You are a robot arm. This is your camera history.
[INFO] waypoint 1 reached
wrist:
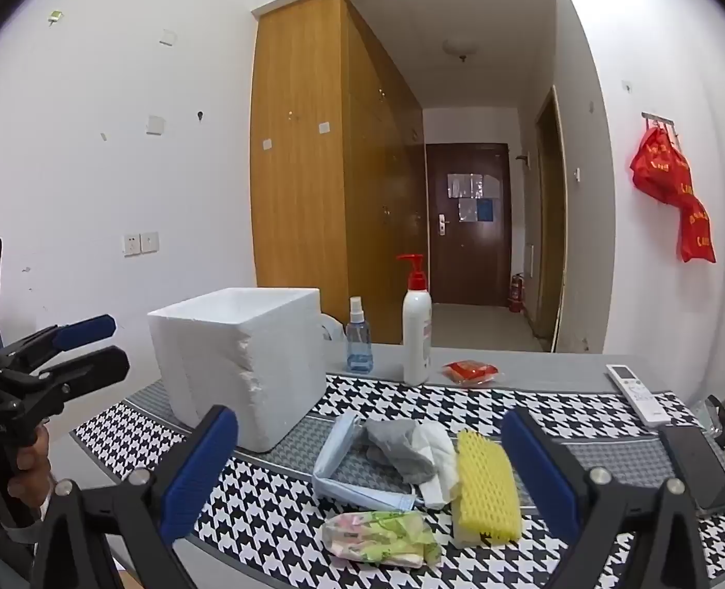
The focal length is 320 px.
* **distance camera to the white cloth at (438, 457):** 281 millimetres
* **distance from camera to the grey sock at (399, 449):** 266 millimetres
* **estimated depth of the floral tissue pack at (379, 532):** 191 millimetres
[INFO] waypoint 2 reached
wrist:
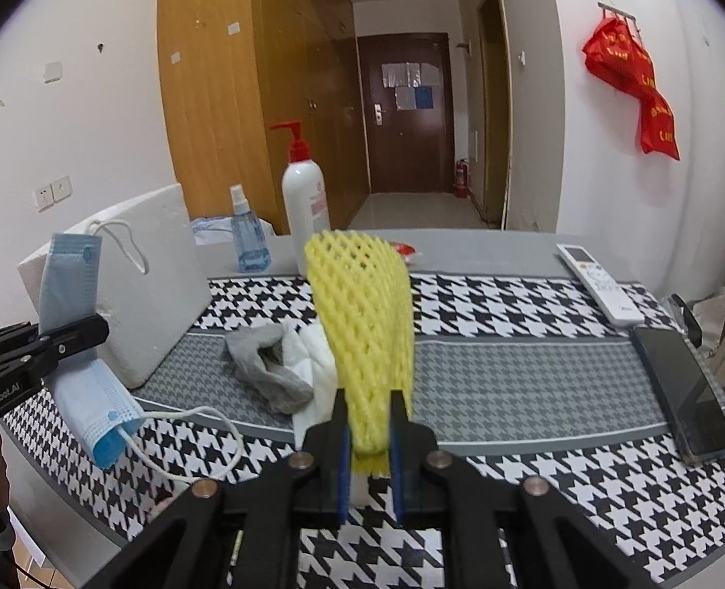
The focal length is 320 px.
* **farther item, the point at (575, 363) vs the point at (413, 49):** the point at (413, 49)
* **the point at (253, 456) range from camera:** 192 millimetres
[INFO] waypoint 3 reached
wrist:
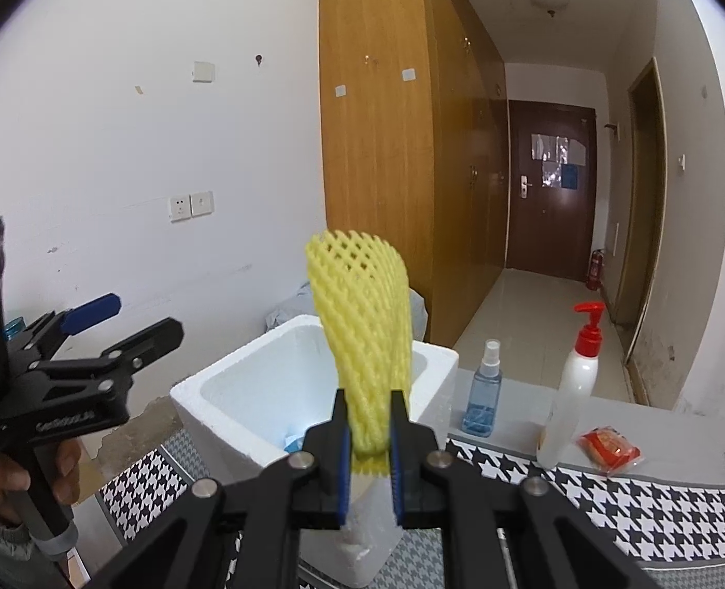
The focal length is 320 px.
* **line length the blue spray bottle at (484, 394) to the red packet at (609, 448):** 188 millimetres
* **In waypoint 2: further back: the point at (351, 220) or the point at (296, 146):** the point at (351, 220)
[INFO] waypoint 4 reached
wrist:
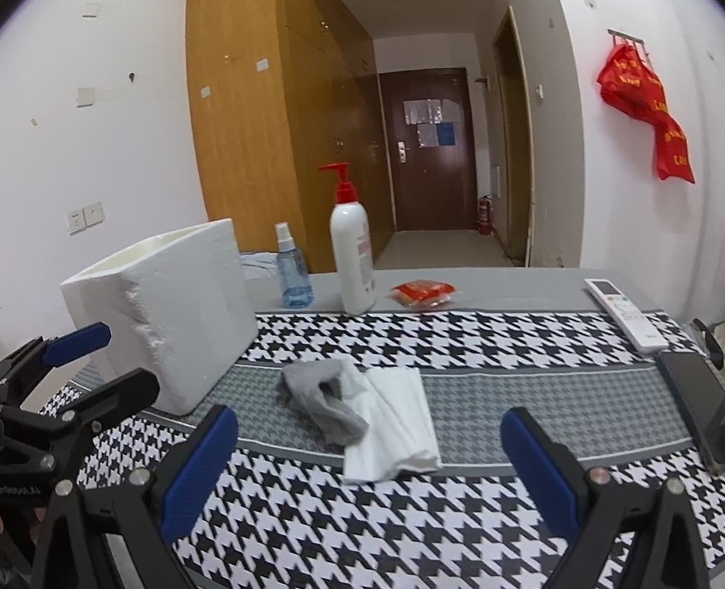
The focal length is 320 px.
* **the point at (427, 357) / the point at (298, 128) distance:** 1448 millimetres
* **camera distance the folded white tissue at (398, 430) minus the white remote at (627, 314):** -83 millimetres
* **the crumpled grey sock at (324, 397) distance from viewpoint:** 221 millimetres
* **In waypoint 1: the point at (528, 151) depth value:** 2794 millimetres
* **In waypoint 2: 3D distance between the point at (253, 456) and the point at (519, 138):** 1946 millimetres
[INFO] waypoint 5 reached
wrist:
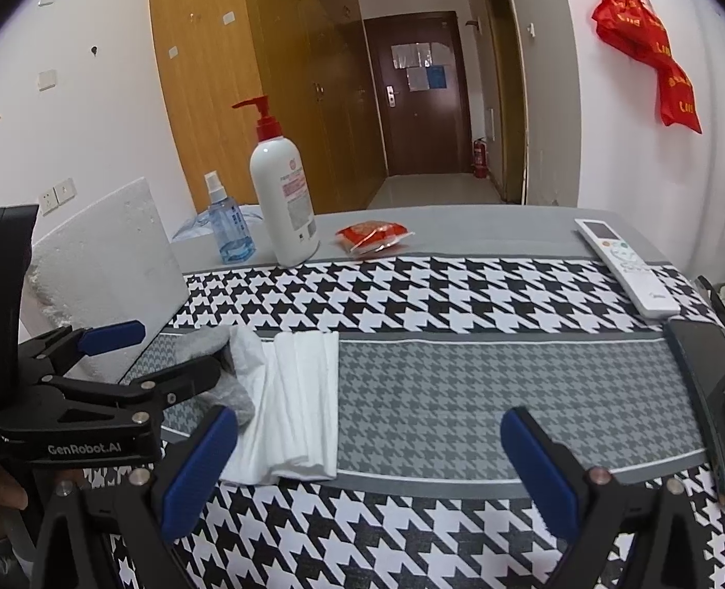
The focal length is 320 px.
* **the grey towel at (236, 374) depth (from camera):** 202 millimetres
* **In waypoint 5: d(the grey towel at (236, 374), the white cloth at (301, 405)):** 59 millimetres
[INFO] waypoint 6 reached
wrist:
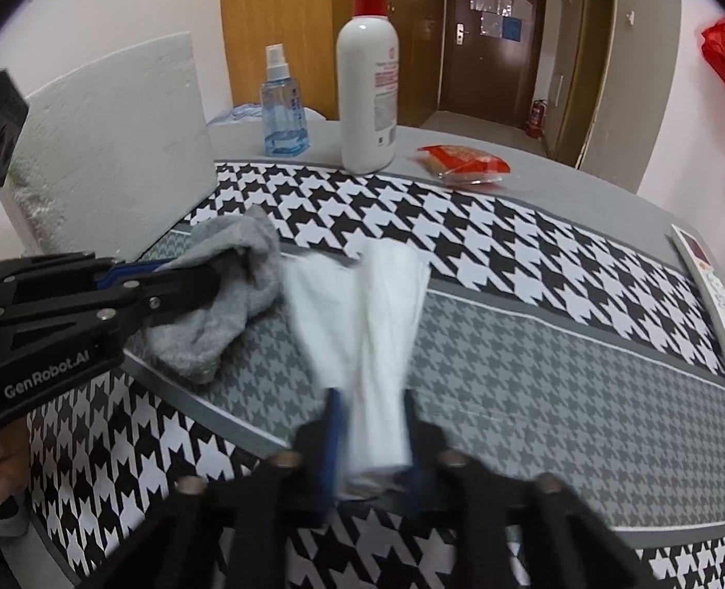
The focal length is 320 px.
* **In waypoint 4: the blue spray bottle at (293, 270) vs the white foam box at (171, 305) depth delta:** 199 millimetres
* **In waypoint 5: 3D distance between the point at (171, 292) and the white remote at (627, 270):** 480 millimetres
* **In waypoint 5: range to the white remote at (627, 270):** 222 millimetres
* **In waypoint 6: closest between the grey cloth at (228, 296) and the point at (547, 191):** the grey cloth at (228, 296)
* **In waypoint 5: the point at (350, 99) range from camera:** 2314 millimetres
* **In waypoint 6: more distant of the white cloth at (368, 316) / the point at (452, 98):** the point at (452, 98)
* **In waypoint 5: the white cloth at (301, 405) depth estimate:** 175 millimetres
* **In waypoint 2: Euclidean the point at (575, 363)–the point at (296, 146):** 374 millimetres
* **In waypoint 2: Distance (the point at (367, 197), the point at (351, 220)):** 883 millimetres
